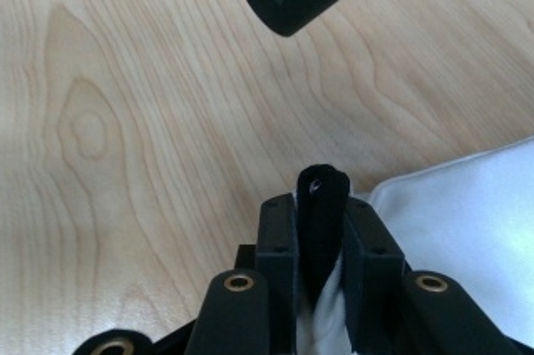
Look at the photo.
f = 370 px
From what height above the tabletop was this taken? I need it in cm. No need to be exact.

11

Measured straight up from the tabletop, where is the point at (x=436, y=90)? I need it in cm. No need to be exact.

0

